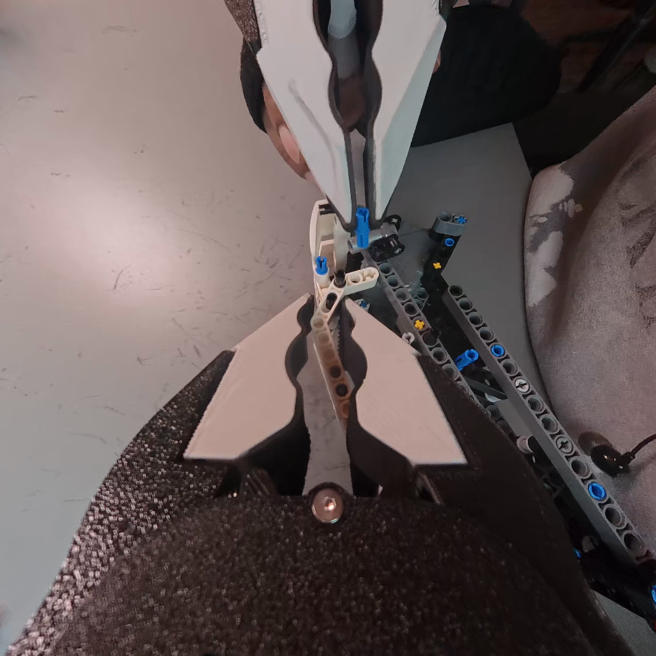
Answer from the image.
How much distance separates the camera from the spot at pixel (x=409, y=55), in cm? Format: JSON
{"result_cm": 8.8}
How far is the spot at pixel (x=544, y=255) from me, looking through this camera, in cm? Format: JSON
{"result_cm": 18.6}
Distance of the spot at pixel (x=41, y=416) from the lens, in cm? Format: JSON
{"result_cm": 17.4}
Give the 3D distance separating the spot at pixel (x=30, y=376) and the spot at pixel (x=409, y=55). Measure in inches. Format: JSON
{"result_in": 10.6}
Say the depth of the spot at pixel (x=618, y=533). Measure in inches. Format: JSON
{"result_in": 3.7}
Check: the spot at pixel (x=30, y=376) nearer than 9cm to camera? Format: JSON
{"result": false}
